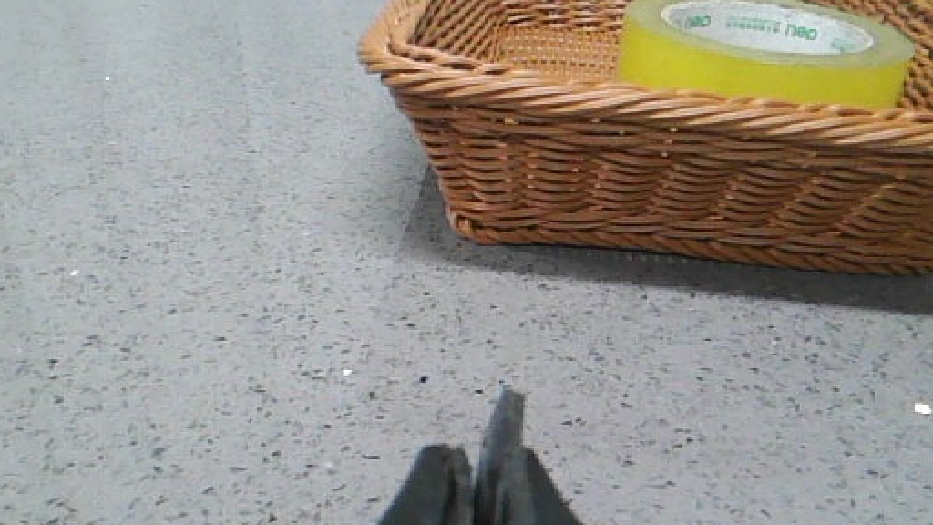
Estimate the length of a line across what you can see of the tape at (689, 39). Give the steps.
Actual span: about 10.3 cm
Opposite edges: (623, 35), (908, 61)
Apparent span = sqrt((908 - 623)^2 + (61 - 35)^2) = 286 px
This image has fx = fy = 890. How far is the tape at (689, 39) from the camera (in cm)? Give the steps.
Distance = focal length * actual span / apparent span = 890 * 10.3 / 286 = 32.1 cm
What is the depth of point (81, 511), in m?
0.193
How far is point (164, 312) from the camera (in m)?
0.263
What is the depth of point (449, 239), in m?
0.316
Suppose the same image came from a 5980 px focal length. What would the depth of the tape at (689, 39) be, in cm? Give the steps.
Distance = focal length * actual span / apparent span = 5980 * 10.3 / 286 = 215.4 cm
